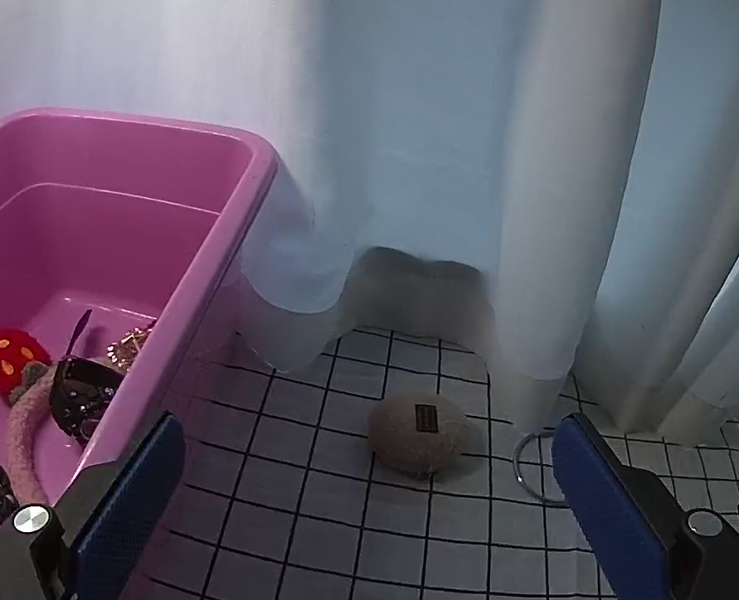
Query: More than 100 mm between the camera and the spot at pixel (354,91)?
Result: yes
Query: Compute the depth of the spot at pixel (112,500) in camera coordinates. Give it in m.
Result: The depth is 0.077 m.
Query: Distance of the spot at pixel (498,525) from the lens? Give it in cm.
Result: Looks like 35.5 cm.
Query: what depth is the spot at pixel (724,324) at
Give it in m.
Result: It's roughly 0.354 m from the lens.
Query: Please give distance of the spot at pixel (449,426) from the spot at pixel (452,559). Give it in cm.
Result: The distance is about 10.2 cm.
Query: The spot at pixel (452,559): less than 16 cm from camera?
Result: no
